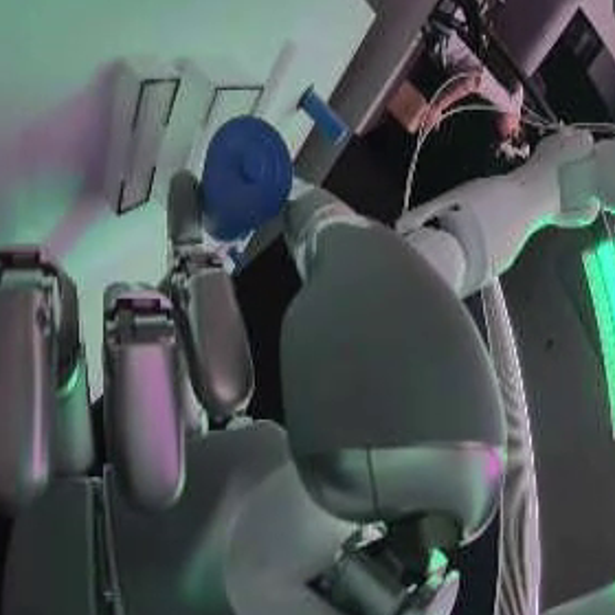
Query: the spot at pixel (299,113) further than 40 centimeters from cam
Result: Nope
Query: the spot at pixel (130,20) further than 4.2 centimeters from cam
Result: Yep
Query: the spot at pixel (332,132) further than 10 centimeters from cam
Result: Yep
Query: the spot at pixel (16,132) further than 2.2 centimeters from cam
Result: Yep
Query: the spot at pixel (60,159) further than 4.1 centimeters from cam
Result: Yep
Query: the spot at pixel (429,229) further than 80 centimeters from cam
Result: Nope
